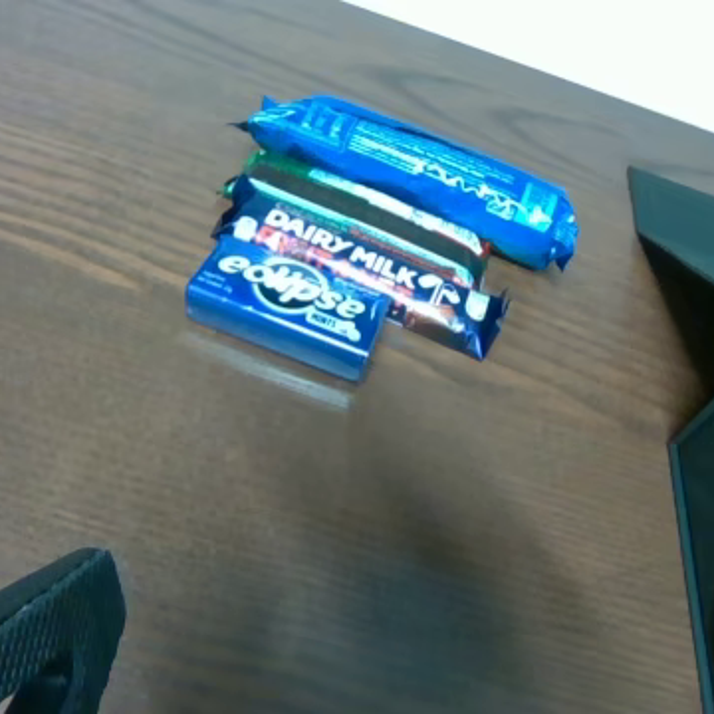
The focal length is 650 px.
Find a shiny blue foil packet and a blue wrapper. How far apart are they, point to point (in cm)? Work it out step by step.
Shiny blue foil packet: pixel (381, 151), depth ~ 32.4 cm
Blue wrapper: pixel (262, 296), depth ~ 26.2 cm
Offset across the image ~ 9.1 cm
Depth offset = 32.4 - 26.2 = 6.2 cm
Straight-line distance = sqrt(offset across the image**2 + depth offset**2) = sqrt(9.1**2 + 6.2**2) = 11.0 cm
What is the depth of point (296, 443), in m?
0.248
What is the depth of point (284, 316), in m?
0.259
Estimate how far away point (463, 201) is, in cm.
32.5
